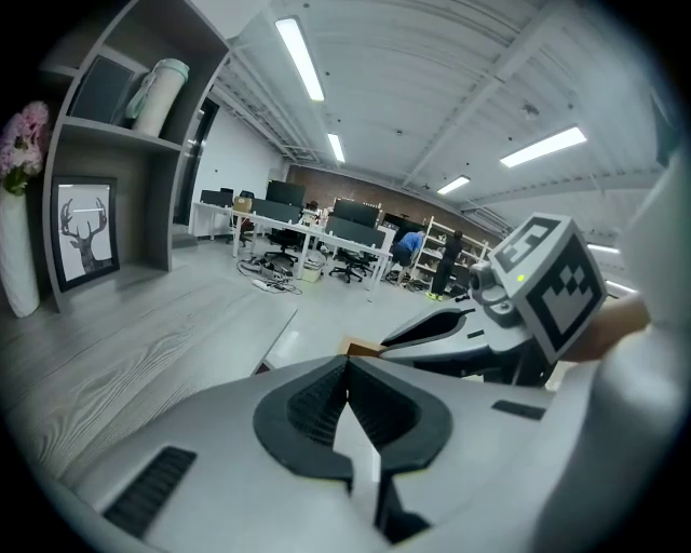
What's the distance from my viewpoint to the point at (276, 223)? About 2.16m.
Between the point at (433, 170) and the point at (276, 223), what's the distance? About 3.54m.
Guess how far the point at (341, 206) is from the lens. About 2.13m.
